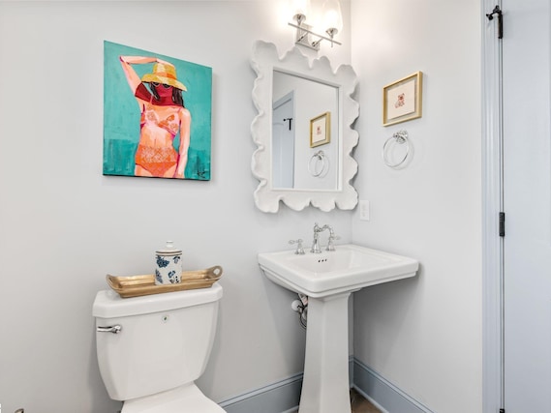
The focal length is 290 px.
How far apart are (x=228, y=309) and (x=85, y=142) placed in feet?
3.13

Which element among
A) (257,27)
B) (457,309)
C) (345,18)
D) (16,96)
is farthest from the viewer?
(345,18)

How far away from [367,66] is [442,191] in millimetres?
869

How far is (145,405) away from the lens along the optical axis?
40.6 inches

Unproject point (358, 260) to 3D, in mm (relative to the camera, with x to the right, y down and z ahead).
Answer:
(451, 293, 1542)

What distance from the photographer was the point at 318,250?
1.55 metres

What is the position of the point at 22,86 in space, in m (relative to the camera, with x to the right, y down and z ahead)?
(-0.90, -0.43, 1.05)

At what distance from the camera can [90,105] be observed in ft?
3.74

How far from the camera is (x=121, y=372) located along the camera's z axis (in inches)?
39.8

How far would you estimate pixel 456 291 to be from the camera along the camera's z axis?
1.24m

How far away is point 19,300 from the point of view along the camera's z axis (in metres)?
1.06

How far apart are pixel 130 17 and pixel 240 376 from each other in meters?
1.72

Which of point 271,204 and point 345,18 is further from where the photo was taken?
point 345,18

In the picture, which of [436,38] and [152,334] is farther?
[436,38]

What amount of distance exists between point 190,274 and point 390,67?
1458 millimetres

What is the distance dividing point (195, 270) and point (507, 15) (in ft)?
5.30

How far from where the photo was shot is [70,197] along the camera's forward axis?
1.12 meters

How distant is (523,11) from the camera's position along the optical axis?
3.27ft

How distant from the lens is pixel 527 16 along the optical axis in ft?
3.23

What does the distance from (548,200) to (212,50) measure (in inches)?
58.3

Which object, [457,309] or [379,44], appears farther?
[379,44]

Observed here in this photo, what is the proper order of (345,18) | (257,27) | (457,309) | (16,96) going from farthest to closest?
1. (345,18)
2. (257,27)
3. (457,309)
4. (16,96)

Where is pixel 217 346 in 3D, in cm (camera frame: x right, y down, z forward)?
(-28, 68, 141)
